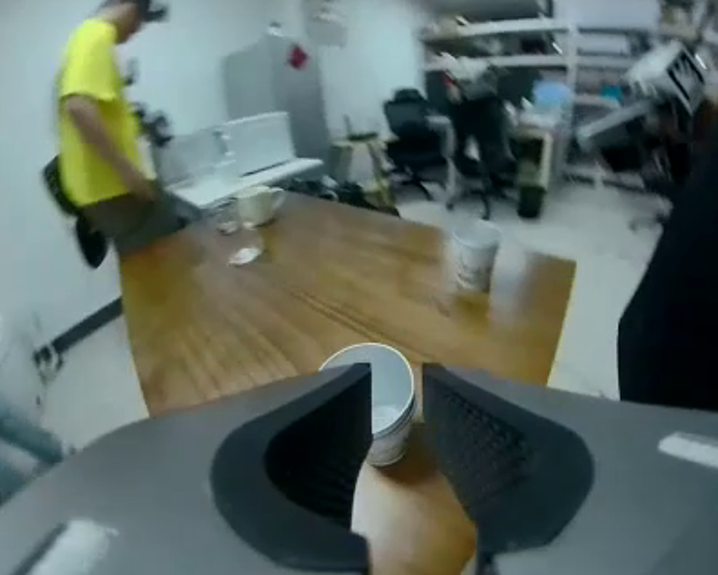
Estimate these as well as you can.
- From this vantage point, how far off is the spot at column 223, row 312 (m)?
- It's about 0.460 metres away.
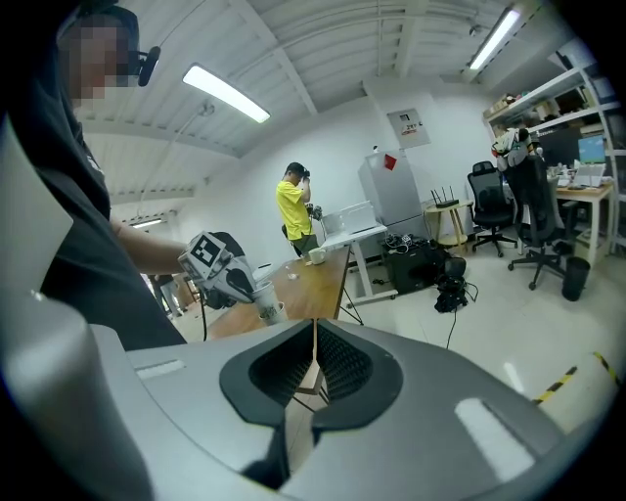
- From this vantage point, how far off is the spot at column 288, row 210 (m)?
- It's about 1.496 metres away.
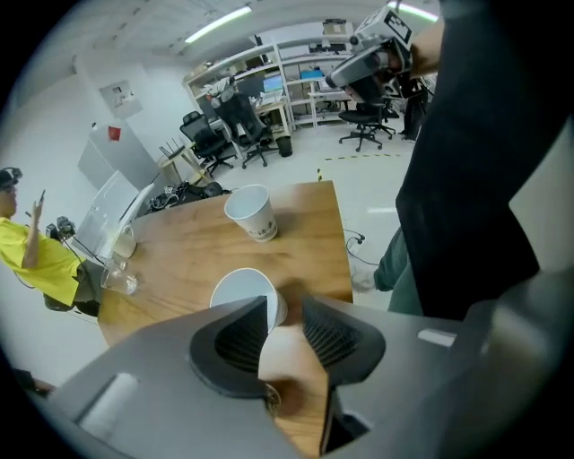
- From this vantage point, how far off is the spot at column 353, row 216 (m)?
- It's about 1.097 metres away.
